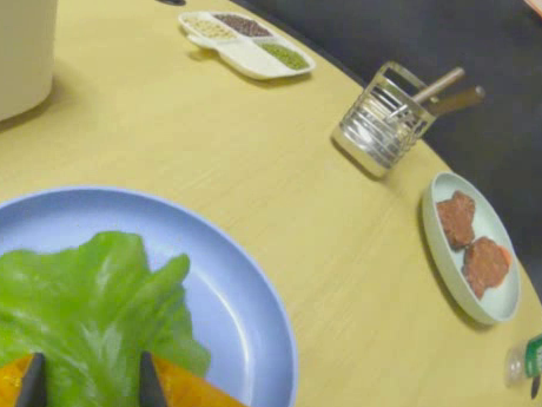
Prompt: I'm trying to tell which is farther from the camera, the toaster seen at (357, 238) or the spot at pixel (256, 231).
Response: I can't find the toaster in this picture.

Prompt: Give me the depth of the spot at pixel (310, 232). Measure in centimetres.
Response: 32.0 cm

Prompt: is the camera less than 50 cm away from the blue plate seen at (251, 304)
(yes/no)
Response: Yes

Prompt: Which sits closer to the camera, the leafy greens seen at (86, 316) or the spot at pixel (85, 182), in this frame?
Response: The leafy greens seen at (86, 316)

